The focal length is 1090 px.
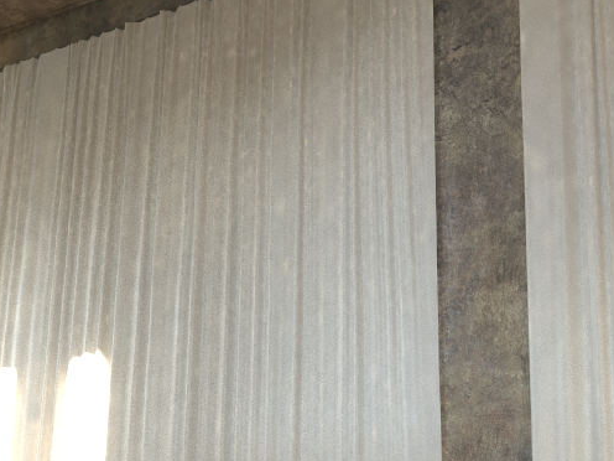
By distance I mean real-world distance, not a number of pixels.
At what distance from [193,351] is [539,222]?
4053 millimetres

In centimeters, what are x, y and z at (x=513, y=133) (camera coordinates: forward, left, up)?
(1076, -204, 95)

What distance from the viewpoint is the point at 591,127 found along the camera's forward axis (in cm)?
1007

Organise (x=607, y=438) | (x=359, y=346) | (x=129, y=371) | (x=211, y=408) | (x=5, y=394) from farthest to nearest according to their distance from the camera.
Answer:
1. (x=5, y=394)
2. (x=129, y=371)
3. (x=211, y=408)
4. (x=359, y=346)
5. (x=607, y=438)

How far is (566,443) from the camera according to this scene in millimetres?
9216

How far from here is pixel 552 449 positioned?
931 cm

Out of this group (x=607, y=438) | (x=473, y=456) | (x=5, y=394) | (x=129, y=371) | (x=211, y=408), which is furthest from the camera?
(x=5, y=394)

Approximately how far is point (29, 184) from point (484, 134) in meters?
6.28

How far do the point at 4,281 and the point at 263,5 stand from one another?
4.72 m

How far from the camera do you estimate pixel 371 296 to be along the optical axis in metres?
10.9

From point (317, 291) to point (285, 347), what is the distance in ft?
2.20

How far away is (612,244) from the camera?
9597mm

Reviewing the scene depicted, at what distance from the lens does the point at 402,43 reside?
38.1 ft

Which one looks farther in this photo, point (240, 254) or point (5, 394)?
point (5, 394)

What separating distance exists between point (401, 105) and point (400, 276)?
1863 mm

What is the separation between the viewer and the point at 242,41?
12978 mm

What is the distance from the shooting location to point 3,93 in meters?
15.1

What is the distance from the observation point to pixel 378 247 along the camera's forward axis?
36.1 feet

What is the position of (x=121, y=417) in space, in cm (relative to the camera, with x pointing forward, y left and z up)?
(1217, 207, -209)

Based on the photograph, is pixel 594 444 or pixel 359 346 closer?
pixel 594 444

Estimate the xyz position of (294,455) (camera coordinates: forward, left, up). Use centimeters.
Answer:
(1066, 13, -223)

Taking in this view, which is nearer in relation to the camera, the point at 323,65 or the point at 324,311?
the point at 324,311

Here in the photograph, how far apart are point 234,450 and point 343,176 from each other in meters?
3.06
